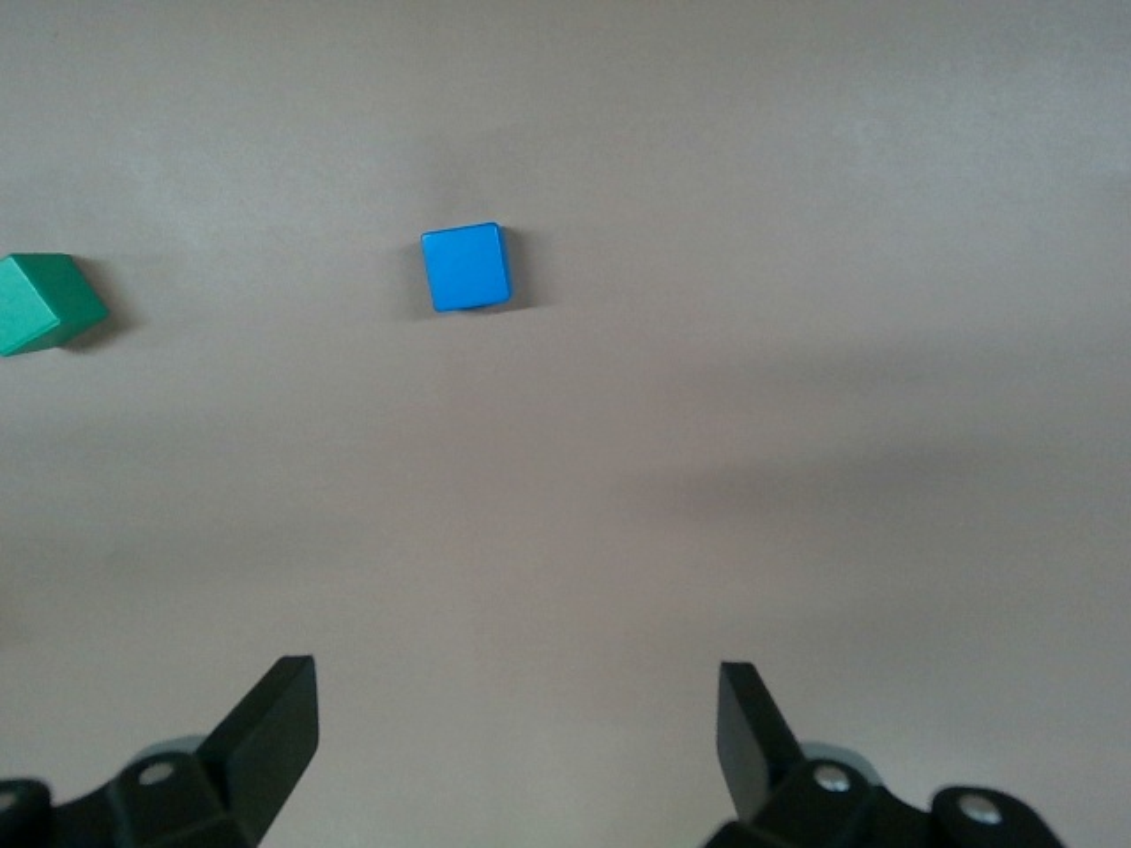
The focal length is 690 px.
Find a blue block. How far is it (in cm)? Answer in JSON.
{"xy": [469, 265], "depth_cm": 42.8}
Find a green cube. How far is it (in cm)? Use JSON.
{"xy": [50, 299], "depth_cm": 42.7}
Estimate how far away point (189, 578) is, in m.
0.525
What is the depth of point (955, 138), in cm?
46.0
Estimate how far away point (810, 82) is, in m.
0.450
